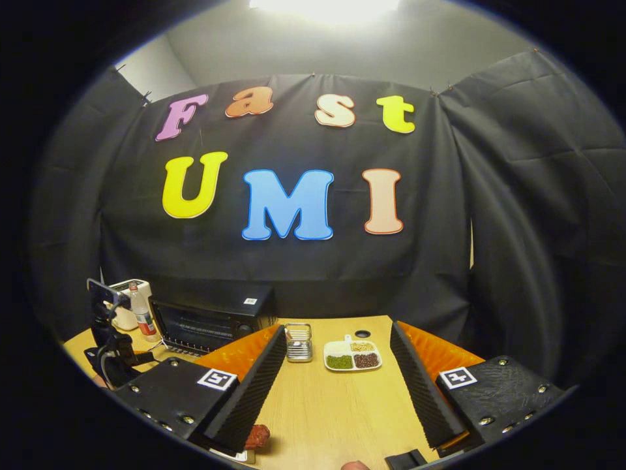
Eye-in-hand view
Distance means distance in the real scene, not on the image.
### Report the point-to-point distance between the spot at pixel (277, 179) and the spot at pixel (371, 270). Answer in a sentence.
The vector from the spot at pixel (277, 179) to the spot at pixel (371, 270) has a length of 542 millimetres.

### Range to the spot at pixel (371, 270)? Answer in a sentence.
The camera is separated from the spot at pixel (371, 270) by 774 millimetres.

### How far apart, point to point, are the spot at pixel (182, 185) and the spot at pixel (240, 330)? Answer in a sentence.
The spot at pixel (240, 330) lies at a distance from the spot at pixel (182, 185) of about 718 millimetres.

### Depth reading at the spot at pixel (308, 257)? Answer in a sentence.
In this image, the depth of the spot at pixel (308, 257) is roughly 769 millimetres.

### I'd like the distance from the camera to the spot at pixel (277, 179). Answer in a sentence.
In camera coordinates, the spot at pixel (277, 179) has a depth of 781 millimetres.

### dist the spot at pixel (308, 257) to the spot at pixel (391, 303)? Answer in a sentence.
The straight-line distance between the spot at pixel (308, 257) and the spot at pixel (391, 303) is 402 millimetres.

